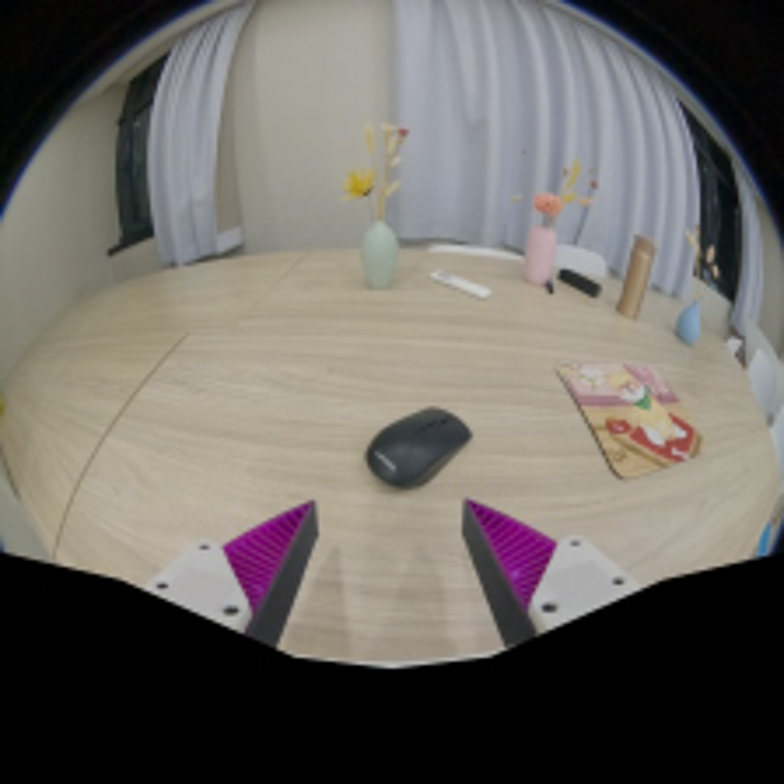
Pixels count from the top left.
Which has the larger distance to the camera, the mouse or the brown bottle? Answer: The brown bottle
The mouse: how wide? Answer: ~0.056m
